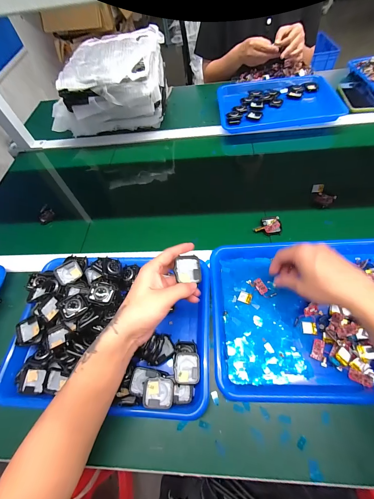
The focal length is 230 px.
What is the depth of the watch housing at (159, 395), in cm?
32.6
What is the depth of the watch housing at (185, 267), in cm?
33.1
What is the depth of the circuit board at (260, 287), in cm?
40.7
